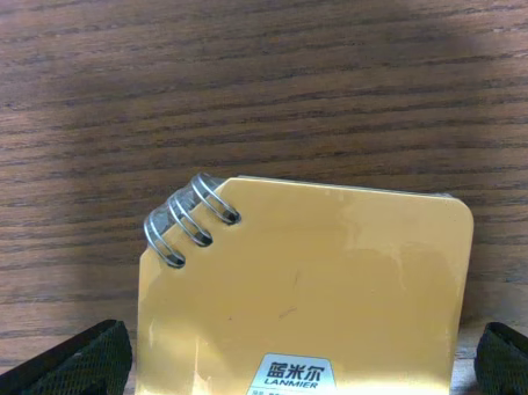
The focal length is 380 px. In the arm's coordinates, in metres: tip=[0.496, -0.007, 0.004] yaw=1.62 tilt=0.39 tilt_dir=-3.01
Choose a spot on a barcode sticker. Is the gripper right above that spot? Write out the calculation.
Barcode sticker: at (293, 386)
Where the gripper would land: (296, 342)
Offset right in the image: about 0.000 m
Offset up in the image: about -0.010 m
Image right, in the arm's axes = (cos(yaw), sin(yaw)) = (cos(1.62), sin(1.62)) = (-0.049, 0.999)
Image up, in the arm's axes = (-sin(yaw), cos(yaw)) = (-0.999, -0.049)
Move = offset right * image right + offset up * image up = 0.000 * (-0.049, 0.999) + (-0.010) * (-0.999, -0.049) = (0.010, 0.000) m
Target = tip + move = (0.496, -0.007) + (0.010, 0.000) = (0.506, -0.007) m
Length of the move = sqrt(0.010^2 + 0.000^2) = 0.010 m
Lined up (within 0.02 m)? 0.010 < 0.02, so yes
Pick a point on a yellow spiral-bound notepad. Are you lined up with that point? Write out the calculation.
Yellow spiral-bound notepad: at (303, 273)
Where the gripper would land: (296, 342)
Offset right in the image: about 0.002 m
Offset up in the image: about 0.019 m
Image right, in the arm's axes = (cos(yaw), sin(yaw)) = (cos(1.62), sin(1.62)) = (-0.049, 0.999)
Image up, in the arm's axes = (-sin(yaw), cos(yaw)) = (-0.999, -0.049)
Move = offset right * image right + offset up * image up = 0.002 * (-0.049, 0.999) + 0.019 * (-0.999, -0.049) = (-0.019, 0.001) m
Target = tip + move = (0.496, -0.007) + (-0.019, 0.001) = (0.477, -0.006) m
Length of the move = sqrt((-0.019)^2 + 0.001^2) = 0.019 m
Lined up (within 0.02 m)? 0.019 < 0.02, so yes
